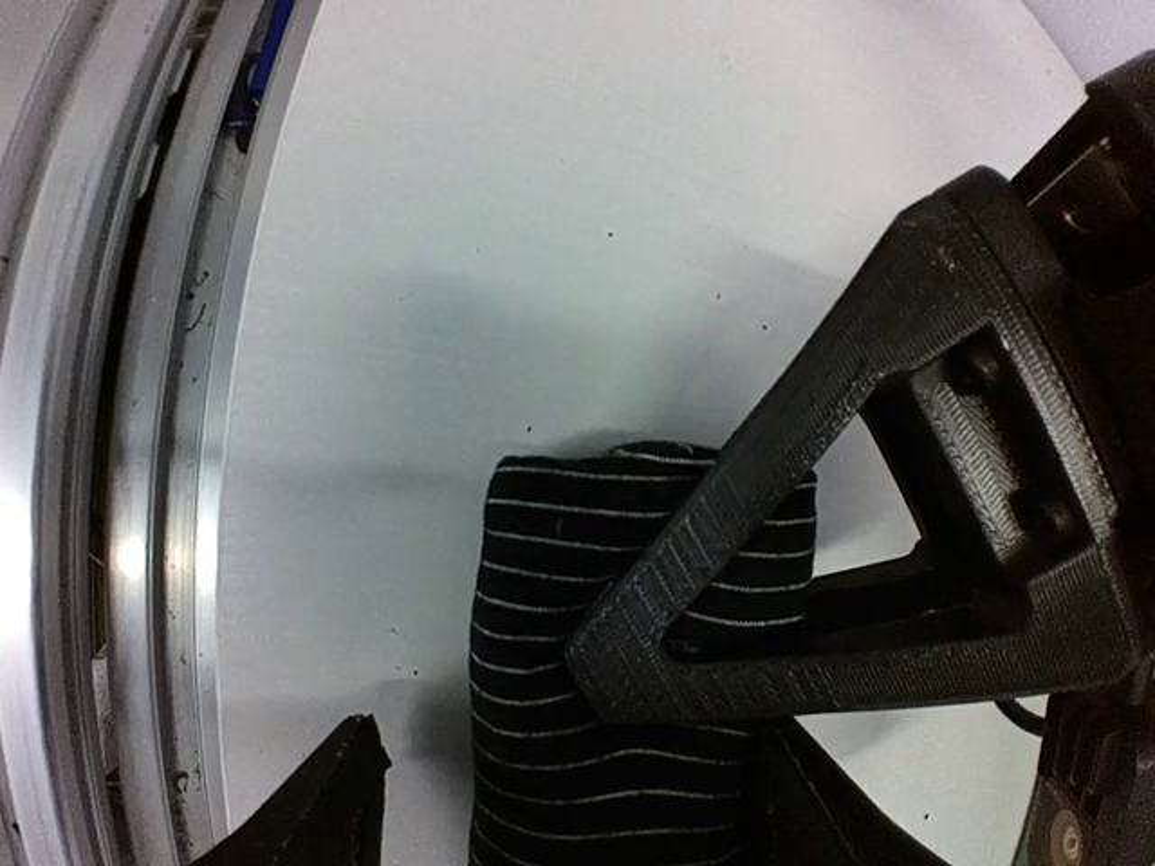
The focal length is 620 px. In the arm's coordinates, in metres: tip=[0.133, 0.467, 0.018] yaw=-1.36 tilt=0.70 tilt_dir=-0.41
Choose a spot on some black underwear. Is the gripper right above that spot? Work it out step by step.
Black underwear: pixel (535, 614)
Spot straight below the gripper: (507, 707)
Error right in the picture ≈ -0.004 m
Error up in the picture ≈ 0.024 m
Picture right, in the arm's axes = (cos(yaw), sin(yaw)) = (cos(-1.36), sin(-1.36)) = (0.209, -0.978)
Picture up, in the arm's axes = (-sin(yaw), cos(yaw)) = (0.978, 0.209)
Move = error right * picture right + error up * picture up = -0.004 * (0.209, -0.978) + 0.024 * (0.978, 0.209) = (0.023, 0.009) m
Goal = tip + move = (0.133, 0.467) + (0.023, 0.009) = (0.156, 0.476) m
Distance to move = sqrt(0.023^2 + 0.009^2) = 0.025 m
Lined up (within 0.02 m)? 0.025 >= 0.02, so no
